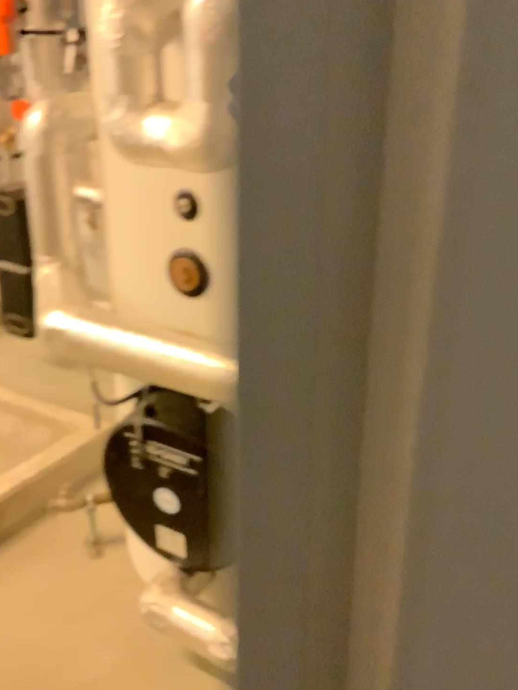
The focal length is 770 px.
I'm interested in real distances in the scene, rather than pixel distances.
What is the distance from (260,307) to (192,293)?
4.60 feet

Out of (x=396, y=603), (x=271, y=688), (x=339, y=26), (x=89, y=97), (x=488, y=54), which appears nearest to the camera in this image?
(x=488, y=54)

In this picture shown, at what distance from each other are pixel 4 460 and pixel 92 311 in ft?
3.96

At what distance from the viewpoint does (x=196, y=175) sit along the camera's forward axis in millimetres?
1480

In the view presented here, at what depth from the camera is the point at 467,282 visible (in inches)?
4.6

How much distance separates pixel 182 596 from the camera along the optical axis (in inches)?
68.3

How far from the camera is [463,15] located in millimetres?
112

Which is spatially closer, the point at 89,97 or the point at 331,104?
the point at 331,104

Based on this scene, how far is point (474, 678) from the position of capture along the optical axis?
5.6 inches

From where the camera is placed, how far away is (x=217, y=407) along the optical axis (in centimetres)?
158

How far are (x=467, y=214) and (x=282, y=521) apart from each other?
0.29 feet

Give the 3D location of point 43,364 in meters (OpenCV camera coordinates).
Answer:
(-0.91, 0.08, 3.23)

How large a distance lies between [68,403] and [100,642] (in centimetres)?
121

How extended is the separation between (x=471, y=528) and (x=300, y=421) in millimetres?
50

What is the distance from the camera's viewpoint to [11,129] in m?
2.87

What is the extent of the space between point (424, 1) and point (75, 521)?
2.29 m

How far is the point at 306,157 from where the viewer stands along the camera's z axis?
14cm

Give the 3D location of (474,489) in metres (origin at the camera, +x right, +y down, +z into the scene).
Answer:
(0.04, 0.02, 0.13)

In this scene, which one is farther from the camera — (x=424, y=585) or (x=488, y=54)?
(x=424, y=585)

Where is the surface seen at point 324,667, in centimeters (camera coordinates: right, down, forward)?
(2, 8, 18)

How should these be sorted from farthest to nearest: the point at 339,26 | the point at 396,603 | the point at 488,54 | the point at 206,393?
the point at 206,393 → the point at 396,603 → the point at 339,26 → the point at 488,54

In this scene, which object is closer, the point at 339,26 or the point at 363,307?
the point at 339,26

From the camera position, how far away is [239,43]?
1.06 meters
